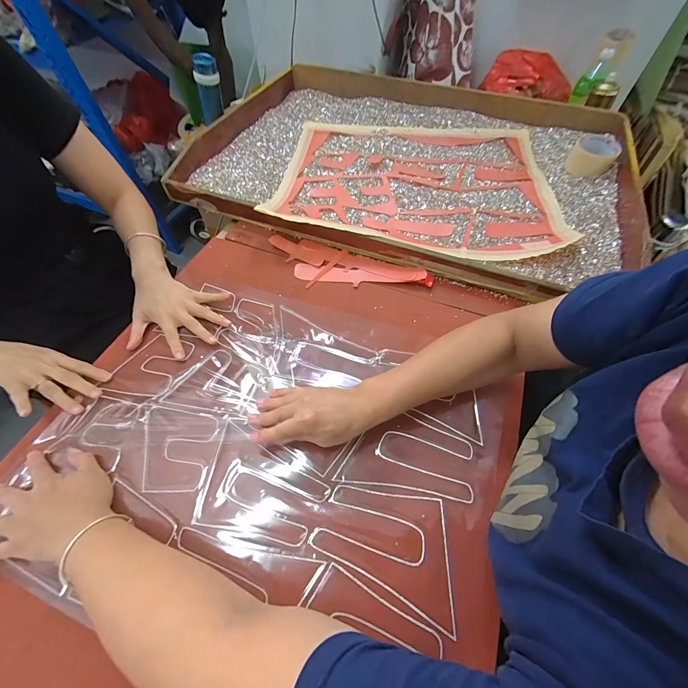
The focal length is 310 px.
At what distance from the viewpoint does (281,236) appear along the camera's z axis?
23.89 inches

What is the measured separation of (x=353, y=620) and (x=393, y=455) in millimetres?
167

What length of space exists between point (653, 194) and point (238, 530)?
1.75 meters

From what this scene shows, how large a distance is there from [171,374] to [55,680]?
31.4cm

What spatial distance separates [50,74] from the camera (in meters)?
1.03

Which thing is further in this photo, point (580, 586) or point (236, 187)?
point (236, 187)

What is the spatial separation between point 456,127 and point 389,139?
176 mm

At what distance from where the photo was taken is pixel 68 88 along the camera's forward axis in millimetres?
1070

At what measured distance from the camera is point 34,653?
304 millimetres

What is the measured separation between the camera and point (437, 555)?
34.1cm

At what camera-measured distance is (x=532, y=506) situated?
10.89 inches

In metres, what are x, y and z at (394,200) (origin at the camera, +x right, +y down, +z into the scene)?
(0.107, -0.307, 0.668)

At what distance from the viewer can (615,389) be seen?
24.7cm

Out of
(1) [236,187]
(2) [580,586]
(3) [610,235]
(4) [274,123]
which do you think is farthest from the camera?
(4) [274,123]

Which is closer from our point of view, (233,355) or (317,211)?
(233,355)

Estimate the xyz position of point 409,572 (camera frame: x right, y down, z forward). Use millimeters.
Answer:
(69, 242, 332)

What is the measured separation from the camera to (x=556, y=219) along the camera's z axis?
61.4 cm

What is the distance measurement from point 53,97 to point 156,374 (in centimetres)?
49.9

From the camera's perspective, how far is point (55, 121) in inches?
20.63

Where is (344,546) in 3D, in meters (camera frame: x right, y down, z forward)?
(0.000, 0.223, 0.345)

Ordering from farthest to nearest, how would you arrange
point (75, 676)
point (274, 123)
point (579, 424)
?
point (274, 123) → point (75, 676) → point (579, 424)

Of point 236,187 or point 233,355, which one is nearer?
point 233,355

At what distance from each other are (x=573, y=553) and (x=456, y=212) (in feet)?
1.98
